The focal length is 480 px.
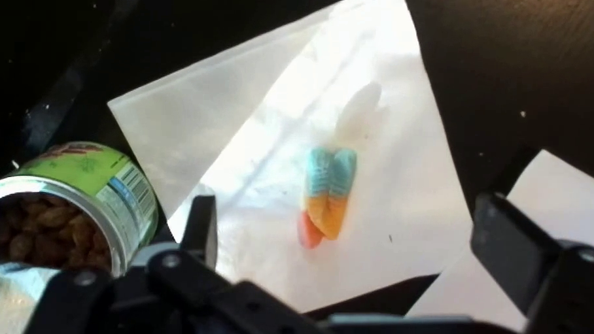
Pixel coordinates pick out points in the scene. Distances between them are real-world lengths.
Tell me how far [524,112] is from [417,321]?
8.06 inches

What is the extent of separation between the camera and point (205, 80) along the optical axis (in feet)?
0.858

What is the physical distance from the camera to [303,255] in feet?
0.981

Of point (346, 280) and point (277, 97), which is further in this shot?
point (346, 280)

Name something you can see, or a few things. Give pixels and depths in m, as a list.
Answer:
- can [121, 191]: 0.246 m
- napkin [399, 191]: 0.284 m

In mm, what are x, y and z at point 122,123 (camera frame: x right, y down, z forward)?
(-101, -25, 268)

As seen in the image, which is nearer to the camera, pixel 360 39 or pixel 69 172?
pixel 69 172

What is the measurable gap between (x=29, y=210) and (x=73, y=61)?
0.085m

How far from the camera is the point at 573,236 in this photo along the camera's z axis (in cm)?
29.1

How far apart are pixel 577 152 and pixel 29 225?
300mm

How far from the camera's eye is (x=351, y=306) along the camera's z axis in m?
0.311

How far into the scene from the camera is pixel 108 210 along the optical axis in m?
0.227

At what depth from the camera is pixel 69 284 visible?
101mm

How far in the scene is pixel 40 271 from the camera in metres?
0.228

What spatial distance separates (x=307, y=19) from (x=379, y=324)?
7.39 inches

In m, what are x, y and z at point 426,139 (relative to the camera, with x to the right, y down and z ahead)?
(0.072, -0.015, 0.274)

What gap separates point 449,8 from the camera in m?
0.251

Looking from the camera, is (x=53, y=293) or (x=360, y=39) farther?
(x=360, y=39)
